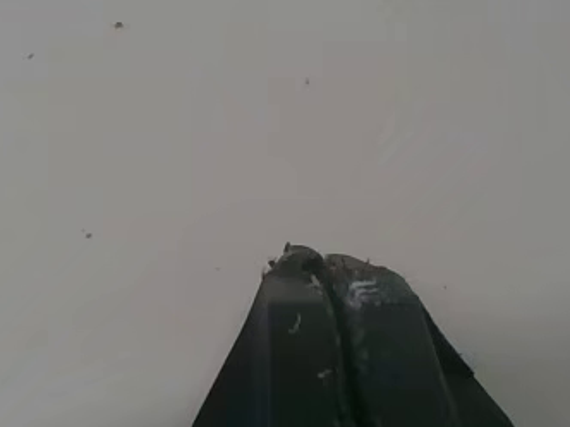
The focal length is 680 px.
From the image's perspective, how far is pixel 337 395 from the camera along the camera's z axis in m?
0.06

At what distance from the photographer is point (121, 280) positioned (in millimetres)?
107

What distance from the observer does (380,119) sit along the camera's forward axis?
5.14 inches

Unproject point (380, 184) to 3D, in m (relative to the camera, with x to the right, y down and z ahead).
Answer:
(0.017, -0.005, 0.120)

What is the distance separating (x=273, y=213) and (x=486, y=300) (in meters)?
0.04

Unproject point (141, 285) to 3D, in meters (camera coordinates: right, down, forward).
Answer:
(-0.023, 0.011, 0.107)

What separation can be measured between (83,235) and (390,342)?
62 millimetres

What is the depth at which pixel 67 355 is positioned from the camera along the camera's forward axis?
9.9cm

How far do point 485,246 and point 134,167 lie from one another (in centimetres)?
6.2

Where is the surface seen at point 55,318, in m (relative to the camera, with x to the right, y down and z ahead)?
(-0.035, 0.016, 0.103)

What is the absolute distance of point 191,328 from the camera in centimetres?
10.2

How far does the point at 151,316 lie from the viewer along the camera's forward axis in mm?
103

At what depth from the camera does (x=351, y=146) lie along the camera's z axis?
126mm

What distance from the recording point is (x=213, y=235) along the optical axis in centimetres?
11.2

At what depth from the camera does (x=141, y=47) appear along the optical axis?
0.14m
